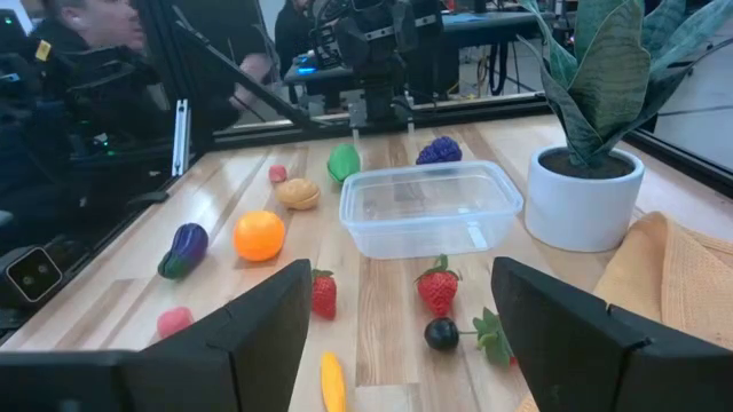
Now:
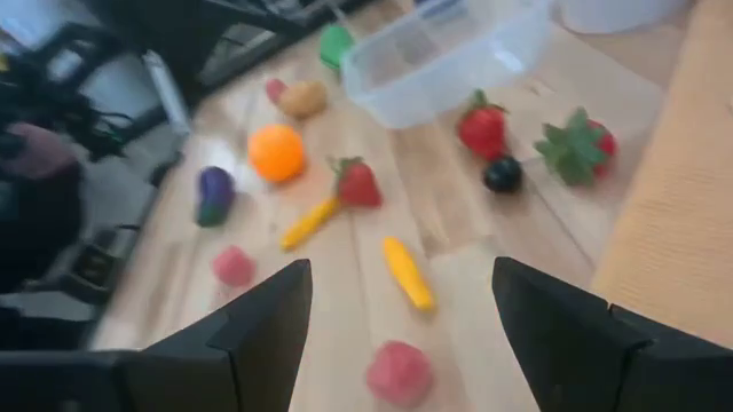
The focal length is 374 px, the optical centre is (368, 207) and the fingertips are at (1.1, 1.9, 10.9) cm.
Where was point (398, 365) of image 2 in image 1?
out of view
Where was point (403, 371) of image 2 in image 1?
out of view
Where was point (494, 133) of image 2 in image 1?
[445, 296]
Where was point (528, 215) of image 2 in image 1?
[451, 376]
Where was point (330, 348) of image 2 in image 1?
out of view
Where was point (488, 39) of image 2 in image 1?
[467, 217]
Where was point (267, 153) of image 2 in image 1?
[250, 234]
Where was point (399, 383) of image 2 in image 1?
out of view
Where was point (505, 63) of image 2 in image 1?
[473, 238]
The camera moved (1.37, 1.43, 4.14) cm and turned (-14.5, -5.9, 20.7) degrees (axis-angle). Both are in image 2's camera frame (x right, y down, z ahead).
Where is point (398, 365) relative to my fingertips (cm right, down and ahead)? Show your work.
Match in image 1: out of view, so can't triangulate
Depth by eye ≈ 17.3 cm
Right of the camera = (x - centre x) * depth / focal length = (398 - 368) * 17.3 / 374 = 1.4 cm
Down from the camera = (y - centre y) * depth / focal length = (365 - 207) * 17.3 / 374 = 7.3 cm
From the fingertips = (right, down, depth) - fingertips = (1.4, 7.3, 17.3) - (1.1, 1.9, 10.9) = (0.3, 5.4, 6.4) cm
Between the fingers? no
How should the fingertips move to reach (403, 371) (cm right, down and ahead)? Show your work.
Match in image 1: out of view, so can't triangulate
Depth by eye ≈ 17.1 cm
Right of the camera = (x - centre x) * depth / focal length = (403 - 368) * 17.1 / 374 = 1.6 cm
Down from the camera = (y - centre y) * depth / focal length = (371 - 207) * 17.1 / 374 = 7.5 cm
From the fingertips = (right, down, depth) - fingertips = (1.6, 7.5, 17.1) - (1.1, 1.9, 10.9) = (0.5, 5.6, 6.2) cm
Between the fingers? no
